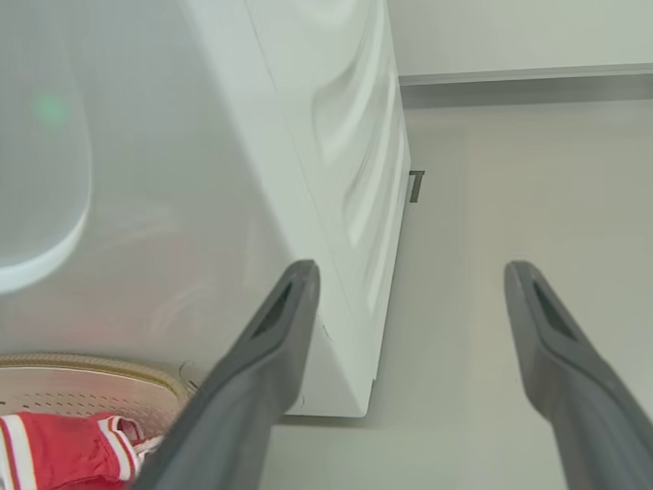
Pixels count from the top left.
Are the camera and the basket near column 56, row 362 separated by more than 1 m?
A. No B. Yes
A.
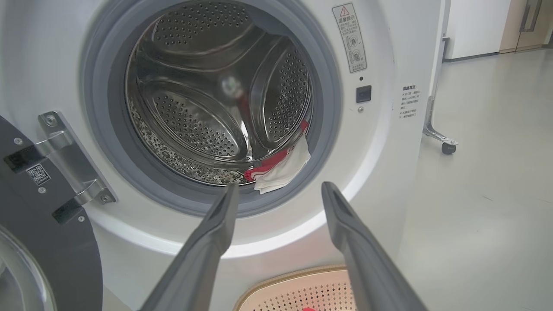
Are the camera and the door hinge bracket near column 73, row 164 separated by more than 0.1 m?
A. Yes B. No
A.
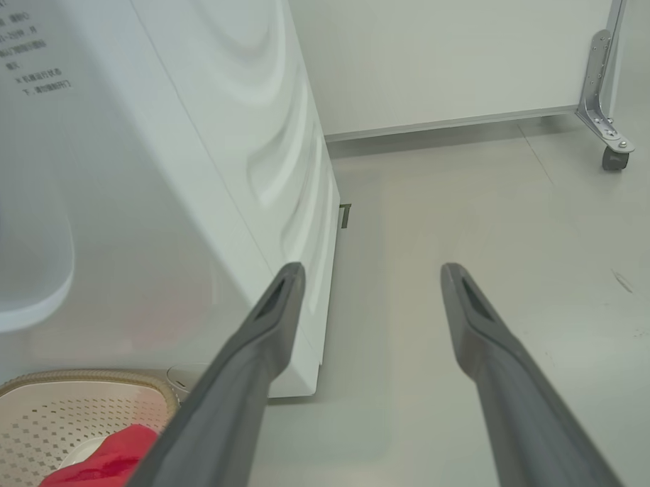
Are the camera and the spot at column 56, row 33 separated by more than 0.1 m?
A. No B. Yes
B.
